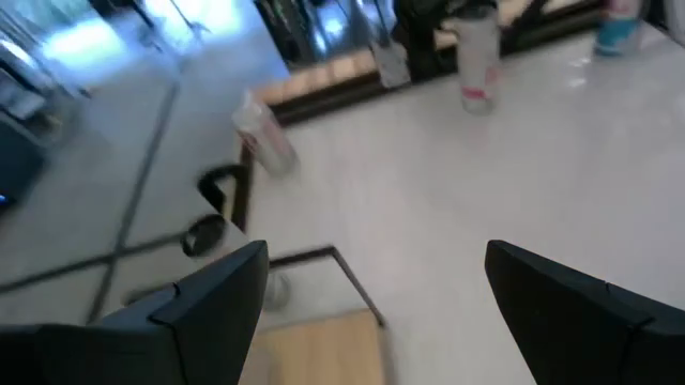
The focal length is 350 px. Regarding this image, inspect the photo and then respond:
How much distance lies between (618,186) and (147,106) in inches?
122.77

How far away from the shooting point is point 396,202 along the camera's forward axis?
50.7 centimetres

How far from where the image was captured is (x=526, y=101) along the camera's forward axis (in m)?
0.548

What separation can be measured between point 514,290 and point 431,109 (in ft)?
1.814

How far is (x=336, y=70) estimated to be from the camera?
765 mm

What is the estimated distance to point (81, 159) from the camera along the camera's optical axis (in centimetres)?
255.4

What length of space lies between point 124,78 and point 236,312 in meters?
4.004

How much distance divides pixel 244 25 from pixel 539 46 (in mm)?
3097

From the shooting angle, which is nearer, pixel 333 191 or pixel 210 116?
pixel 333 191

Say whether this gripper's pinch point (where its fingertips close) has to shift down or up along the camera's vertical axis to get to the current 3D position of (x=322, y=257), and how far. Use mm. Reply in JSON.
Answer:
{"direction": "down", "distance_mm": 29}

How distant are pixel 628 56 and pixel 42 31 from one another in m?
4.646

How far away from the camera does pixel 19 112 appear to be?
9.300 feet

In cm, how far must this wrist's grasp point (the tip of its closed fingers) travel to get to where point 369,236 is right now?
37.8

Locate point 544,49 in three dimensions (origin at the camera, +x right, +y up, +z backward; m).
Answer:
(0.351, 0.259, -0.608)

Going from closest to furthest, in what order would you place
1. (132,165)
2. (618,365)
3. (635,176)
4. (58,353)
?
(58,353)
(618,365)
(635,176)
(132,165)

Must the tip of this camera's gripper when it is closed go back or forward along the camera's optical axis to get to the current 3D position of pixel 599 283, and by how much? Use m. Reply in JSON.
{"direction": "back", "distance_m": 0.035}

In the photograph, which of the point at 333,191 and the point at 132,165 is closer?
the point at 333,191

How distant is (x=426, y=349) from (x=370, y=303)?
0.078 m

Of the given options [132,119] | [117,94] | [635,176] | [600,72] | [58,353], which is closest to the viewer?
[58,353]

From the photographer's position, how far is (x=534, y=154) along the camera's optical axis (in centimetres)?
48.4

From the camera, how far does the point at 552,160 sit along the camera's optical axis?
0.469m

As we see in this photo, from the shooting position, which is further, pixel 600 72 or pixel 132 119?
pixel 132 119

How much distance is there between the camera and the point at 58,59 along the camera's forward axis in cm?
349.8

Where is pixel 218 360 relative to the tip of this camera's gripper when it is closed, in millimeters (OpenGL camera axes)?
(-38, -17, 34)

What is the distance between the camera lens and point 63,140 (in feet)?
9.392

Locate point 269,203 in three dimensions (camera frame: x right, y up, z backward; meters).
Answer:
(-0.130, -0.013, -0.586)

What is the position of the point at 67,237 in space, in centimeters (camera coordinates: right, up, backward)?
(-162.5, -24.4, -200.5)
